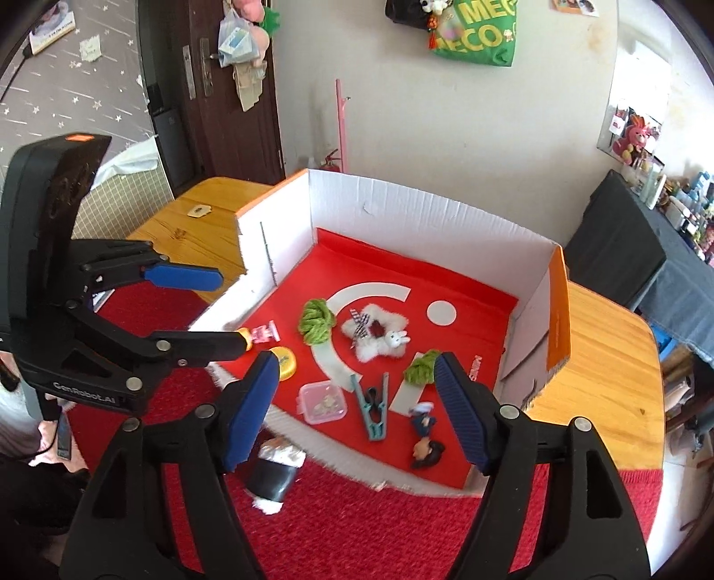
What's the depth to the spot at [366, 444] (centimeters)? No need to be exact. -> 19 cm, roughly.
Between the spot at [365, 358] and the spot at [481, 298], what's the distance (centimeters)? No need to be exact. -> 14 cm
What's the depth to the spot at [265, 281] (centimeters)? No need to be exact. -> Roughly 29 cm.
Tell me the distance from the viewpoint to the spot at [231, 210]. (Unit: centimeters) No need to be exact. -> It's 43 cm away.
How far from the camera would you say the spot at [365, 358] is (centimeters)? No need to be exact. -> Around 24 cm.
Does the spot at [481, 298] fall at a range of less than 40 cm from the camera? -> Yes.
